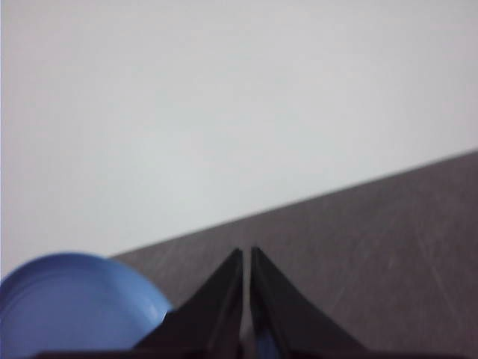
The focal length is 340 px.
Tell me the sideways distance I'd have to cover to line up with the blue plate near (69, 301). [inches]
6.5 to the left
how far ahead of the gripper tips is the blue plate along its axis
[inches]
5.9
